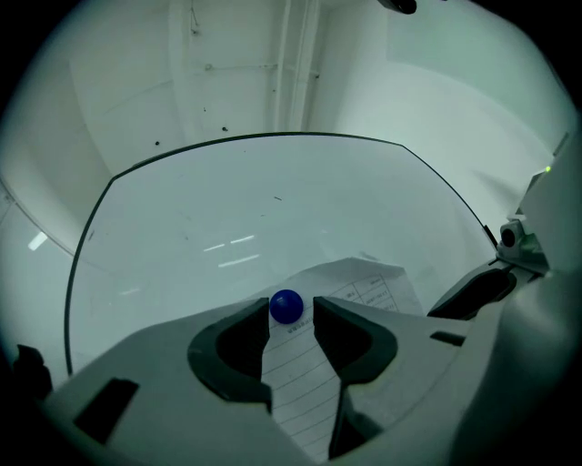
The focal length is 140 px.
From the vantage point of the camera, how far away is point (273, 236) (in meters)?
0.154

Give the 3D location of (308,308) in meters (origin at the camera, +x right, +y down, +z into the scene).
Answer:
(0.015, 0.070, 0.114)

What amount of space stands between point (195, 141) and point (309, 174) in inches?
91.14

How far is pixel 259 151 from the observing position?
0.873ft

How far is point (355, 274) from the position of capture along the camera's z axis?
0.451 ft

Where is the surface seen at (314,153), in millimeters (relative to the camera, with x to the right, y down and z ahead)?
(51, -178, 285)

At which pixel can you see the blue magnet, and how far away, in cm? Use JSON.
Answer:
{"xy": [285, 306], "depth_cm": 10.8}

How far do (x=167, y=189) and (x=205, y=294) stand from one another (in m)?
0.197

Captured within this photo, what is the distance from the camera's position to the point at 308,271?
0.442 feet

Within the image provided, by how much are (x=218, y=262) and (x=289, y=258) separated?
0.074 meters

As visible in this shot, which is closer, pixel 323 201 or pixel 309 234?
pixel 309 234

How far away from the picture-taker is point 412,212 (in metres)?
0.213

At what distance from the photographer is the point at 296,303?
11.0 centimetres

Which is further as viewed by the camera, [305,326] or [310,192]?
[310,192]

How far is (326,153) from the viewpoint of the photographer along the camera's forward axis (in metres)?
0.295

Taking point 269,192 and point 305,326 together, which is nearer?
point 305,326

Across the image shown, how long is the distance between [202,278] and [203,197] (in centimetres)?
12.1

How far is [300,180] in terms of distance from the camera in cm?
21.8
